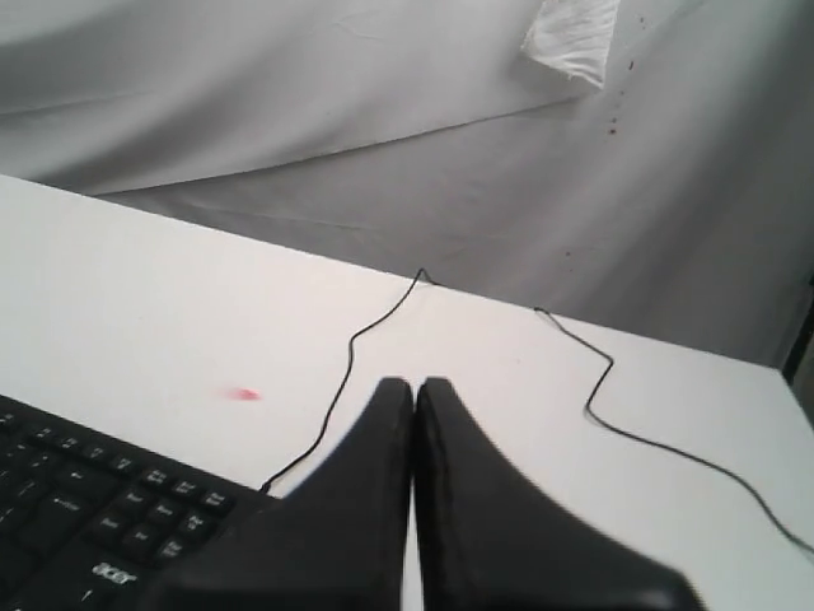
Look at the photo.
Q1. Work out how far left or right the key near x=64, y=512 is from the claw.
A: 0.175 m right
B: 0.175 m left
A1. B

Q2. Work out how far left or right the keyboard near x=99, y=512 is from the claw.
A: 0.158 m left
B: 0.158 m right
A2. A

Q3. To center the gripper's aim on the keyboard, which vertical direction in the camera picture?
A: up
B: down
A3. B

Q4. In the tool frame, what's the up-or-down component of the offset to the key near x=64, y=512 from the tool axis?
A: 0.151 m down
B: 0.151 m up
A4. A

Q5. The keyboard — how far ahead of the fingertips along the approach axis?
A: 0.545 m
B: 0.301 m
C: 0.166 m
A5. C

